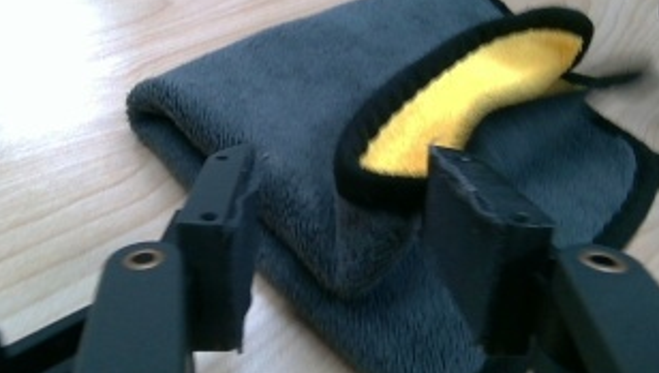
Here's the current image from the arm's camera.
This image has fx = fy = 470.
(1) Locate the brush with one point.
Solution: no brush in view
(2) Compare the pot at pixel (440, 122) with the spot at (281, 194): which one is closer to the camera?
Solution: not in this picture
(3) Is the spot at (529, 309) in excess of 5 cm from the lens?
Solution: yes
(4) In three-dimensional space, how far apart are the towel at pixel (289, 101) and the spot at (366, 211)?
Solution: ~6.4 cm
